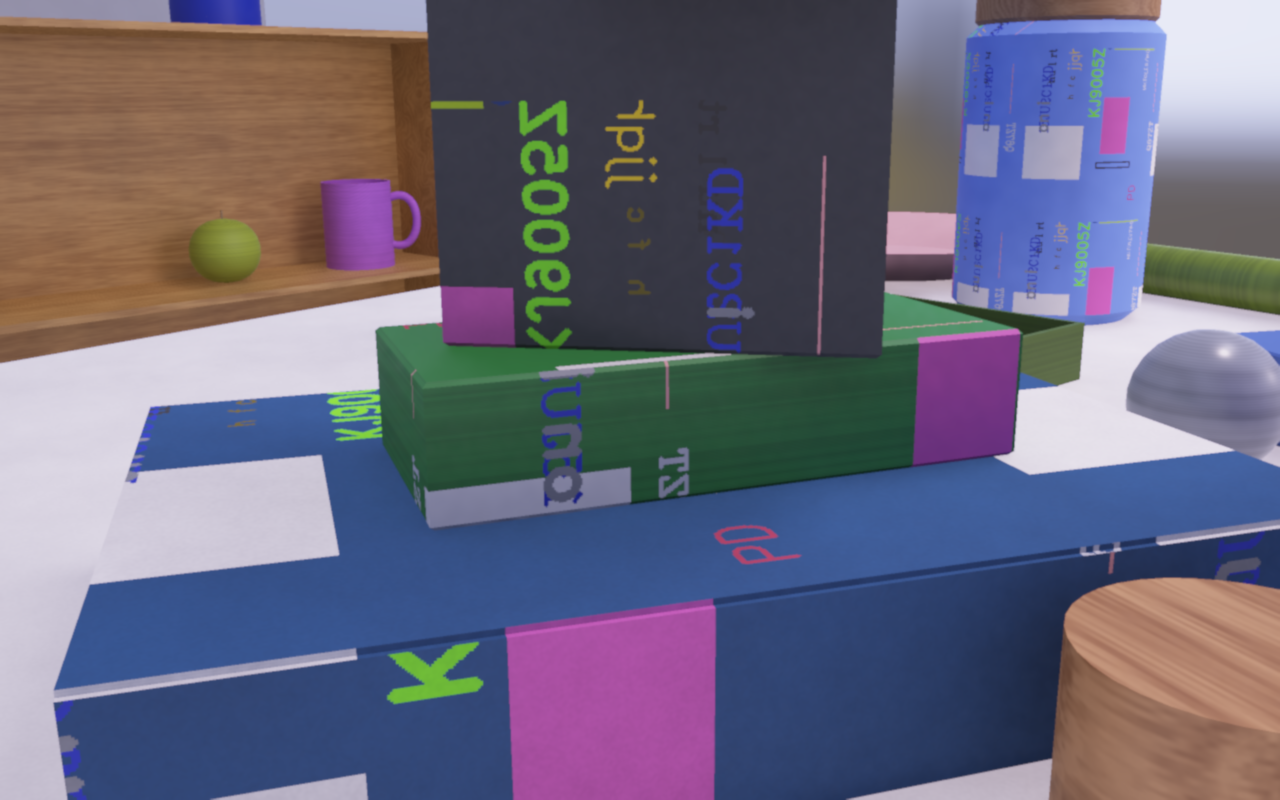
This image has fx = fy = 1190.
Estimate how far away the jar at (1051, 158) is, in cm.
49.9
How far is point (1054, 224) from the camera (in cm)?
50.9
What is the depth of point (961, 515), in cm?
19.3
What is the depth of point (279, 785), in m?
0.149
